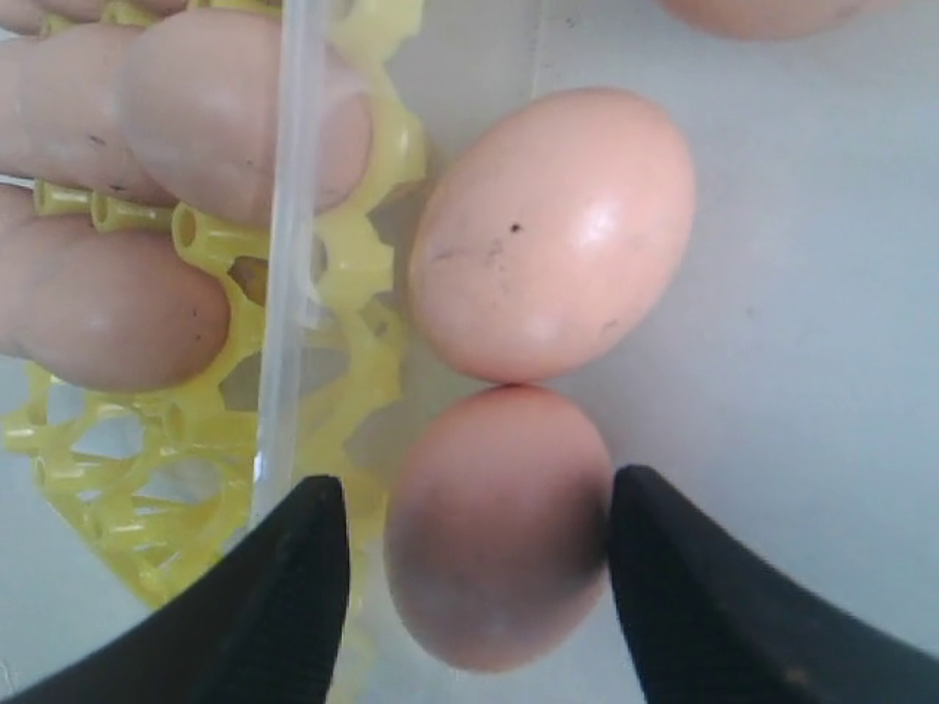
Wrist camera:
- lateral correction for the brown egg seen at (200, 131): left
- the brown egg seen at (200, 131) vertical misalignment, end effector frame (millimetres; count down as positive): -60
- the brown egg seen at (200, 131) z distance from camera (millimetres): 136
